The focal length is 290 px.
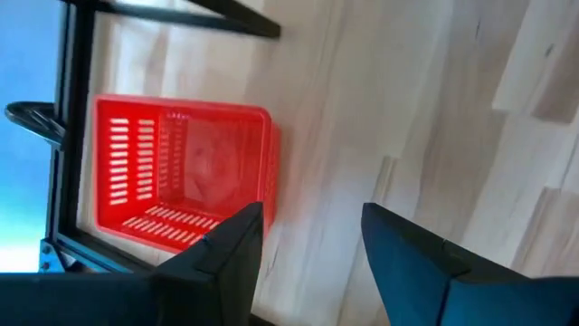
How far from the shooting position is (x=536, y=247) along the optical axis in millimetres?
195

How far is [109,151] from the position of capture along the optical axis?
0.807 feet

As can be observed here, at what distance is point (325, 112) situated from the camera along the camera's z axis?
0.231m

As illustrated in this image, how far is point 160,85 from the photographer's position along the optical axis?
27.8 centimetres

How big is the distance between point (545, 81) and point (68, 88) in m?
0.404

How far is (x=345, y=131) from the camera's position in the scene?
0.227 meters

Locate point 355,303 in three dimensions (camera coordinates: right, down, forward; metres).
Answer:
(0.053, 0.115, 0.243)

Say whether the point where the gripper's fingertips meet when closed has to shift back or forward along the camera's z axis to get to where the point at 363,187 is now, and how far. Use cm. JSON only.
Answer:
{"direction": "forward", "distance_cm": 11.9}

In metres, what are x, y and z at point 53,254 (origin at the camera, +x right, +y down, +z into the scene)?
(-0.264, 0.098, 0.321)

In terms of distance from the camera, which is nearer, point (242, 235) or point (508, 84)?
point (242, 235)

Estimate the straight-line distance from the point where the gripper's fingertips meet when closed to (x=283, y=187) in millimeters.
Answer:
142

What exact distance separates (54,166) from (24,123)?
49mm

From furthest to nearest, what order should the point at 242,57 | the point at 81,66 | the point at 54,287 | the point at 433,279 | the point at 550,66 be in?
the point at 81,66 → the point at 242,57 → the point at 550,66 → the point at 433,279 → the point at 54,287

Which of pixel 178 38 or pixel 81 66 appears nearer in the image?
pixel 178 38

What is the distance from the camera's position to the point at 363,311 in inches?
9.51

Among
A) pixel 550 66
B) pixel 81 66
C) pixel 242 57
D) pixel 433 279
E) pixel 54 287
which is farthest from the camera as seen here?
pixel 81 66

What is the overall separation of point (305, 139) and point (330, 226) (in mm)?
74

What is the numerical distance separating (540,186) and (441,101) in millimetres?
84

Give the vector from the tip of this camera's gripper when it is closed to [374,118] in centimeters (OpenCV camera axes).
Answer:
(5.2, -5.5, 10.9)

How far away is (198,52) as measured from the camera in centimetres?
26.0

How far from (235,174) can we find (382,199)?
0.126 metres

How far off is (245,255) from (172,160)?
0.751 feet

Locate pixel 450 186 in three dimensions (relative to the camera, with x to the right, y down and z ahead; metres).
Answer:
(0.113, 0.015, 0.208)

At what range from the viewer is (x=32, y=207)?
0.351 metres

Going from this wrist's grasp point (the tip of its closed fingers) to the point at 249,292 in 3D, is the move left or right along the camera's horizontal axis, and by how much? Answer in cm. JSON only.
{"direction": "left", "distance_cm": 2.2}

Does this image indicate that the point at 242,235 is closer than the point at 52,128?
Yes

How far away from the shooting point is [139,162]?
10.67 inches
